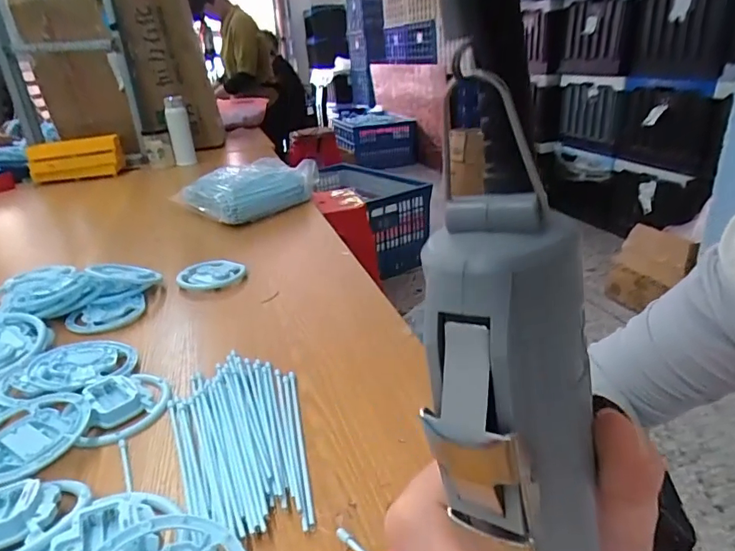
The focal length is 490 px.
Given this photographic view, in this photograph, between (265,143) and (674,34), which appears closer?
(265,143)

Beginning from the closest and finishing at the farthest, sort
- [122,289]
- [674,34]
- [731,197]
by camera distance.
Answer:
[122,289] → [731,197] → [674,34]

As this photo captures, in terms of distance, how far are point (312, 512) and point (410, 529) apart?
0.27 m

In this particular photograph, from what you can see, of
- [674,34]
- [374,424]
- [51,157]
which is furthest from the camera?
[674,34]

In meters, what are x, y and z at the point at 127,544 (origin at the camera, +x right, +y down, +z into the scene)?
(-0.159, 0.179, 0.326)

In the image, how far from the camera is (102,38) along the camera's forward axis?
1528 mm

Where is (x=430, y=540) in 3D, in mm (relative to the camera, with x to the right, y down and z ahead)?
(16, 66, 122)

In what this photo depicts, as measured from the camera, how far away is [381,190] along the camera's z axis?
2664 mm

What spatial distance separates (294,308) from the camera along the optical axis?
2.192 feet

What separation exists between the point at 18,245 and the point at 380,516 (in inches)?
65.68

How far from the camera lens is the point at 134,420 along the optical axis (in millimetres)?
485

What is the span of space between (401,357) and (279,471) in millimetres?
200

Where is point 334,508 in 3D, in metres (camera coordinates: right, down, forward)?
(-0.025, 0.177, 0.374)

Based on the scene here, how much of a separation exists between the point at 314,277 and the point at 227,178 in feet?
1.40

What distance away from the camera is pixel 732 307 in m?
0.26

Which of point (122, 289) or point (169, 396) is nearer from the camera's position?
point (169, 396)

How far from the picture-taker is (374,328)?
60.1 centimetres

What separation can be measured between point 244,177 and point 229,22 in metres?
1.91

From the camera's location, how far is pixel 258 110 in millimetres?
2390

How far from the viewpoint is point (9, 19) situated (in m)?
1.53

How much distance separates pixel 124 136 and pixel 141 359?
133.4 cm

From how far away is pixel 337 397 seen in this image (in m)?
0.50

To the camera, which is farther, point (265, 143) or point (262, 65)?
point (262, 65)
